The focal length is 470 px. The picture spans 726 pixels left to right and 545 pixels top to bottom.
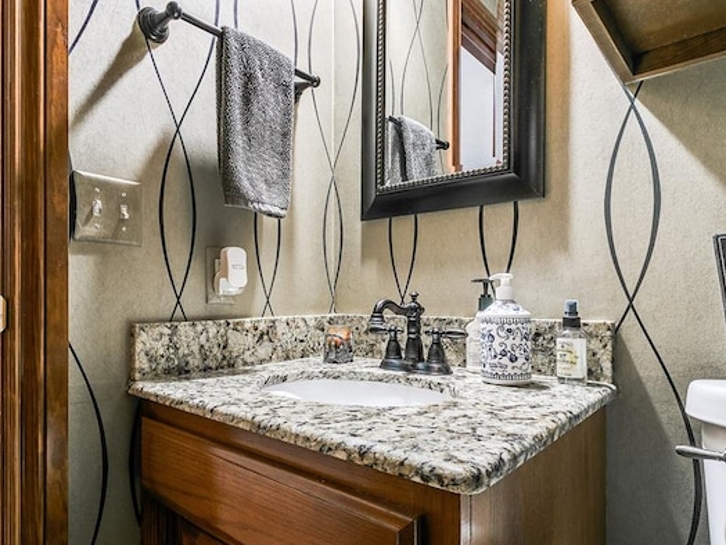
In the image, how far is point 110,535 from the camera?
81cm

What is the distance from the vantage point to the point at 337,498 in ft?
1.65

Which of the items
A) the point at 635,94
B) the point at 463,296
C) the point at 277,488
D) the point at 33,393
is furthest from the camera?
the point at 463,296

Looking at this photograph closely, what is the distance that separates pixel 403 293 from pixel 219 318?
1.43 ft

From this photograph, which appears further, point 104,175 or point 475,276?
point 475,276

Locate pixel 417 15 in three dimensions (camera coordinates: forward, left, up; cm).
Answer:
(117, -13, 62)

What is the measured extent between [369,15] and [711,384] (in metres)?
1.12

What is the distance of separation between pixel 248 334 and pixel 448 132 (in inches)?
25.2

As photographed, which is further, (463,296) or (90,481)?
(463,296)

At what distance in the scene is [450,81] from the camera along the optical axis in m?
1.09

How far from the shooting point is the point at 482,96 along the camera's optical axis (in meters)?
1.03

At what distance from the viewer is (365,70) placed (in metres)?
1.27

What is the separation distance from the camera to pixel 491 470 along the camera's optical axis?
0.43 meters

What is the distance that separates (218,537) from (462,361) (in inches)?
22.9

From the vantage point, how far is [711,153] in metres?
0.80

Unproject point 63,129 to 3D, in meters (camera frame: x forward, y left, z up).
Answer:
(0.77, 0.50, 0.24)

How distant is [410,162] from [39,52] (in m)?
0.76

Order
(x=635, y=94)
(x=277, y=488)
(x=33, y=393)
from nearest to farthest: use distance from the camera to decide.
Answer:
(x=277, y=488) < (x=33, y=393) < (x=635, y=94)

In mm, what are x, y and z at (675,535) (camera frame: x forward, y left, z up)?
(790, -514, -436)

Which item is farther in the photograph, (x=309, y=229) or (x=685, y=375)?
(x=309, y=229)

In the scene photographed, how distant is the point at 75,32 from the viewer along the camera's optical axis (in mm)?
805

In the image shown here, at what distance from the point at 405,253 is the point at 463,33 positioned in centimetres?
50

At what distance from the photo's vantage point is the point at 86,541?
2.56 ft
